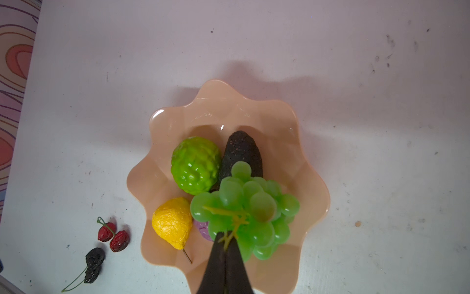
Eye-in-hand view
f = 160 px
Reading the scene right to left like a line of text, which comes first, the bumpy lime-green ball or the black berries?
the bumpy lime-green ball

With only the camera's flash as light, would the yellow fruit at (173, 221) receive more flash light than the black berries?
yes

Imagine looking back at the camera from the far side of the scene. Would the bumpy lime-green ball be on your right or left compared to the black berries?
left

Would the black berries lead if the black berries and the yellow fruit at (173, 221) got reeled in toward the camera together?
no

